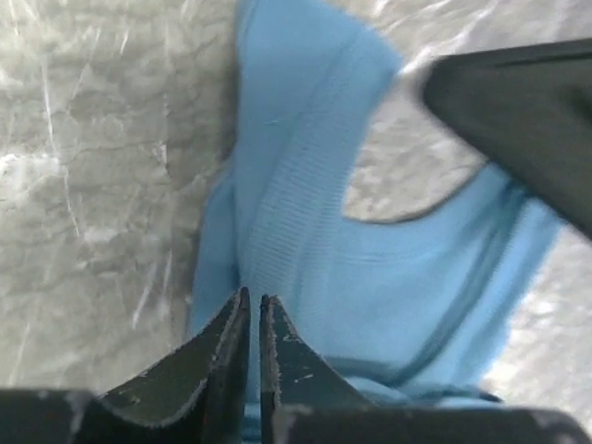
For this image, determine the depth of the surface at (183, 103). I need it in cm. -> Approximately 17.9 cm.
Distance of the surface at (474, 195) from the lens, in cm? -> Approximately 26.4 cm.
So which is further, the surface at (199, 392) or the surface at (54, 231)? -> The surface at (54, 231).
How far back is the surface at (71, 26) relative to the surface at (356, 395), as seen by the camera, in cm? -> Approximately 7.7 cm.
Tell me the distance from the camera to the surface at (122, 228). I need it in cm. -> Approximately 17.7 cm.
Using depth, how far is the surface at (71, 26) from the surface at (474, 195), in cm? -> Approximately 19.5 cm.
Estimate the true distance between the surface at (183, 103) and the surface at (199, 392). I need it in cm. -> Approximately 12.3 cm.
